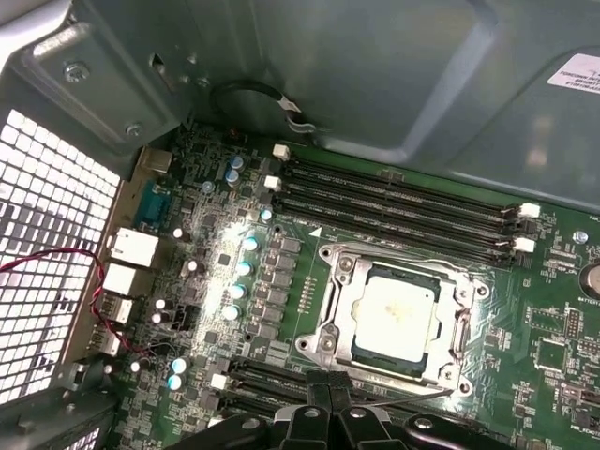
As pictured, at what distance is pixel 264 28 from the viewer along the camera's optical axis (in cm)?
14.8

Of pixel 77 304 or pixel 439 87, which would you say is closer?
pixel 439 87

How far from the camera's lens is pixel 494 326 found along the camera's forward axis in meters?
0.21

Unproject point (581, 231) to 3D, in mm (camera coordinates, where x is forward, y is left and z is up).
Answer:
(223, -172, 0)

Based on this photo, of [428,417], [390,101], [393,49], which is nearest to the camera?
[428,417]

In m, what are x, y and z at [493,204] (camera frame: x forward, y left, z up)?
(0.223, -0.118, 0.016)

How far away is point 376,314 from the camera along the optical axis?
21.0 cm

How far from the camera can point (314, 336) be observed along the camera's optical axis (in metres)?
0.21

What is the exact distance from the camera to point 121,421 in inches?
8.31

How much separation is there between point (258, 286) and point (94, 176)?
10.5 cm

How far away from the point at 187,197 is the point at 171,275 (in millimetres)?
49

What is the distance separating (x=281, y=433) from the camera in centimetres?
10.1

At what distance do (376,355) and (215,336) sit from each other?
0.09 metres

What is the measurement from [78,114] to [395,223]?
0.562 feet

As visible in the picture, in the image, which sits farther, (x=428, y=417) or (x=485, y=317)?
(x=485, y=317)

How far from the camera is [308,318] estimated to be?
218mm

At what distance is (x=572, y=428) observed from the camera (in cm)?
20.4
